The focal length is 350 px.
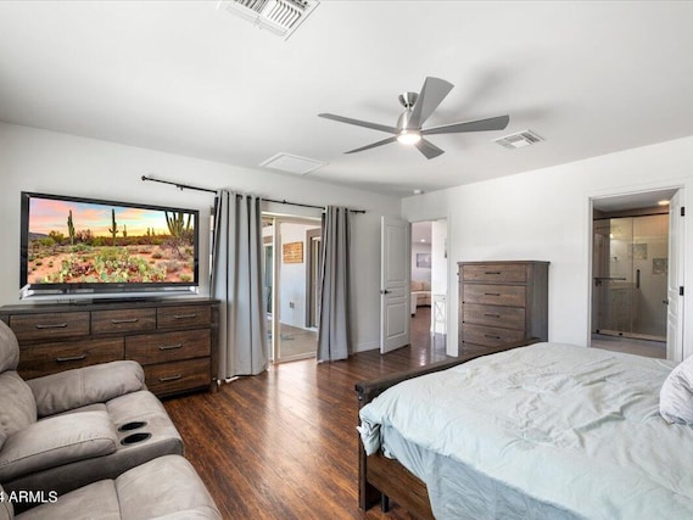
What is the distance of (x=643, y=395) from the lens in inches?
59.9

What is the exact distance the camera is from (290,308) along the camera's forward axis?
669cm

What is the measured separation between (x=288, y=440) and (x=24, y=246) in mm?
2683

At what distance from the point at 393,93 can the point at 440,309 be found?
5.08m

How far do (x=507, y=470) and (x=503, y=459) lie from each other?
3cm

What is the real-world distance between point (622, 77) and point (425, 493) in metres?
2.64

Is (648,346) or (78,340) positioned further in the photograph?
(648,346)

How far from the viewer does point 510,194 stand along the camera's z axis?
4378 mm

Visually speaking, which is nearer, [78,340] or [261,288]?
[78,340]

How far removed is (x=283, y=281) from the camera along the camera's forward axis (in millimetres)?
6786

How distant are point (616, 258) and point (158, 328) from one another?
278 inches

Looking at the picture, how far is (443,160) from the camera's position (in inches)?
150

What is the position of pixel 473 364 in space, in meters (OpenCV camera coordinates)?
(0.76, 0.63, 2.05)

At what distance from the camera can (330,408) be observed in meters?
3.15

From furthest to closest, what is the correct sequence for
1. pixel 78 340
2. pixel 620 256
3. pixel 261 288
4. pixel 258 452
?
pixel 620 256, pixel 261 288, pixel 78 340, pixel 258 452

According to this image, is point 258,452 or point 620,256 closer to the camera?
point 258,452

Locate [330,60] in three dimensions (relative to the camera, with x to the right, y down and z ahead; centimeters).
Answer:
(-9, -117, 204)

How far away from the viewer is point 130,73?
7.38 ft

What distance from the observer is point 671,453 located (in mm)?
1057

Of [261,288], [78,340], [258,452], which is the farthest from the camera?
[261,288]

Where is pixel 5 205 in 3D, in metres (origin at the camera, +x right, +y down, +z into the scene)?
(-2.84, -0.46, 3.01)

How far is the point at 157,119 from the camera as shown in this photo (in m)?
2.92

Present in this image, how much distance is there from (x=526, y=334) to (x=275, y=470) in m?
2.79
